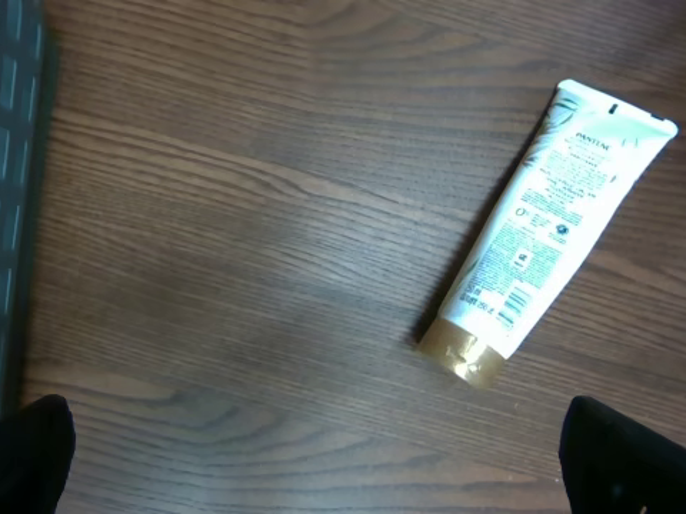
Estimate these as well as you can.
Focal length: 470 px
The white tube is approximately 2.4 inches in width.
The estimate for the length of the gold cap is 1.8 inches.
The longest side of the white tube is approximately 8.0 inches.
